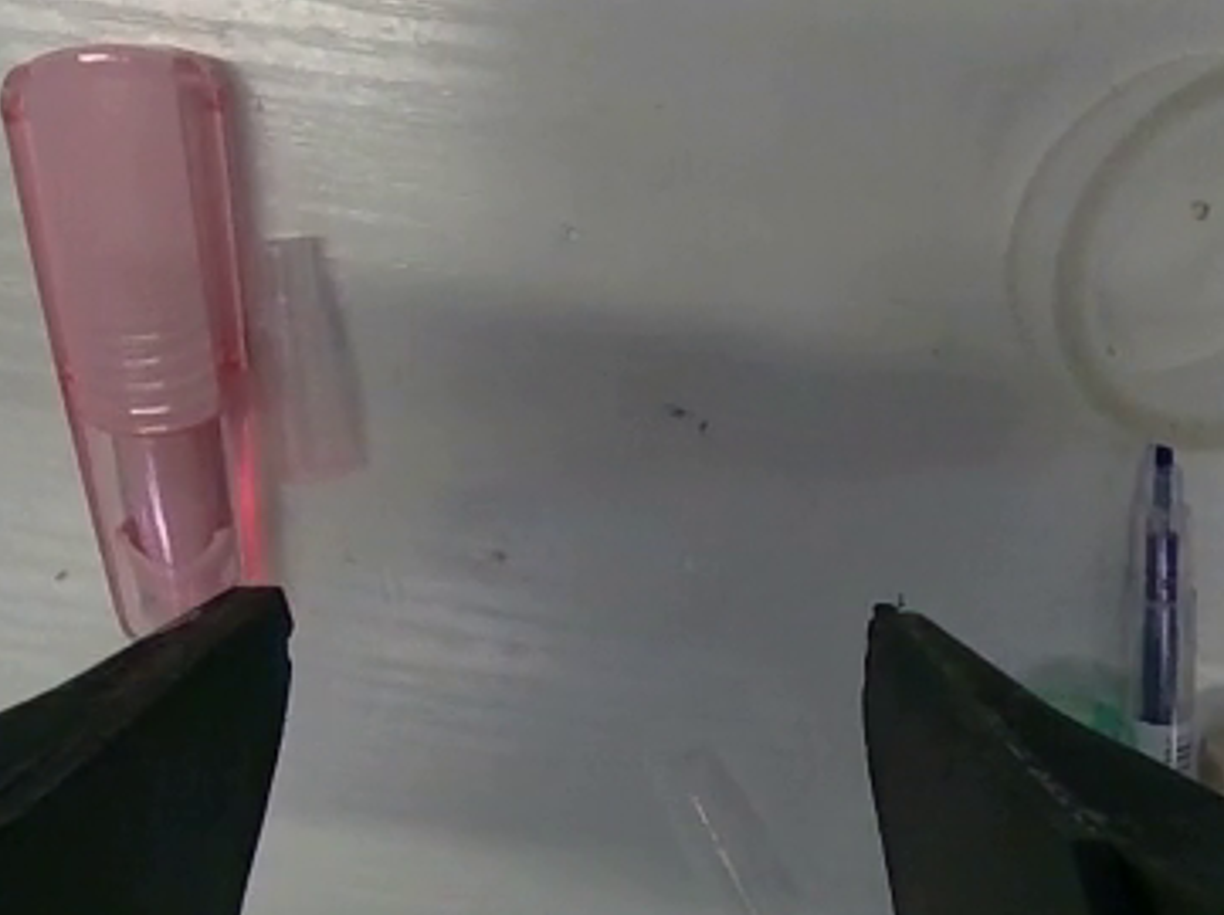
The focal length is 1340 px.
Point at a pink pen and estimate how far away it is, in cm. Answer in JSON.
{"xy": [120, 130], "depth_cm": 16.5}
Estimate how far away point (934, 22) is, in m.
0.176
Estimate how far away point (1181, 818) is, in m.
0.086
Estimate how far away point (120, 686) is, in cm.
11.2
